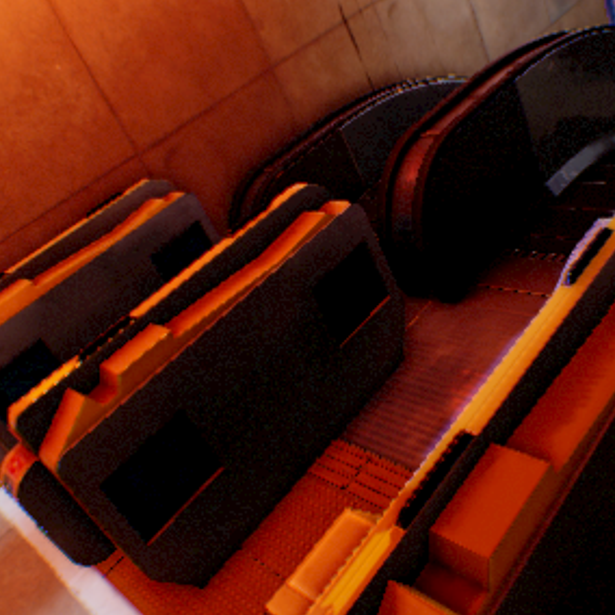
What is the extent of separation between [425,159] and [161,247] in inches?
80.0

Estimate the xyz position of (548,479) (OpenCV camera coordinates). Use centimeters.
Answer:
(61, 43, 174)

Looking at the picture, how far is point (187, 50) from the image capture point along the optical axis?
5.63 meters

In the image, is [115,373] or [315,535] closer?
[115,373]

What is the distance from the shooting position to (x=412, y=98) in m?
6.64

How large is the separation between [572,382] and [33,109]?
4.36 meters

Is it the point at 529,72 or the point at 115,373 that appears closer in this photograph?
the point at 115,373

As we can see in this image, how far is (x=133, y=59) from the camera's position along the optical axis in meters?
5.37

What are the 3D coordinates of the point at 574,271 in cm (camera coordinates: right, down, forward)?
(86, -12, 214)

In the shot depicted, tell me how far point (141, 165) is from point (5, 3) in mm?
1442

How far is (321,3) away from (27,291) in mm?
3839

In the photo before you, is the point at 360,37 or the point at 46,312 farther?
the point at 360,37

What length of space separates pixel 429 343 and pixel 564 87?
2282mm

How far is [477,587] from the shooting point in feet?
5.41

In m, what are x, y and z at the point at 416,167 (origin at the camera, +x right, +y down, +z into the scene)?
(0.70, -0.90, 4.27)

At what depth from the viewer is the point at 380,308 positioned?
401cm

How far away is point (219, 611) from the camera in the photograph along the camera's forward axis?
3.37 m

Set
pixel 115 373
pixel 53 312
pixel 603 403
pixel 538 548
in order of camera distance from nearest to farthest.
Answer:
pixel 538 548 → pixel 603 403 → pixel 115 373 → pixel 53 312

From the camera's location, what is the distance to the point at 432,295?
181 inches

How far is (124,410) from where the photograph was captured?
3.11 meters

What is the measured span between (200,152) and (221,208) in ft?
1.72

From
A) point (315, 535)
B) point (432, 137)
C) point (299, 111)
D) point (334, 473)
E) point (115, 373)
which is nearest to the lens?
point (115, 373)

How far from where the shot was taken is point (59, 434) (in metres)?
3.06
